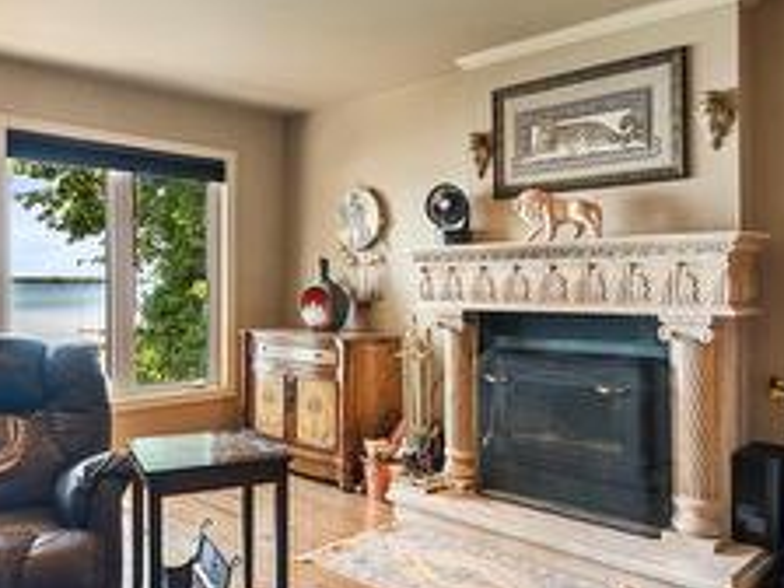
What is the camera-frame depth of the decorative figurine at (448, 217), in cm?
409.0
